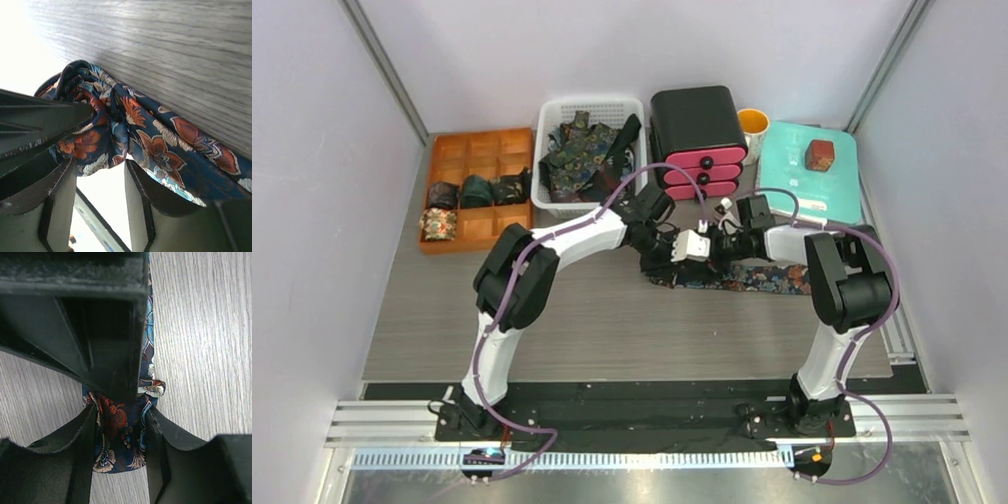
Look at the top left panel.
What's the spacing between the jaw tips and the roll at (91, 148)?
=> 0.010 meters.
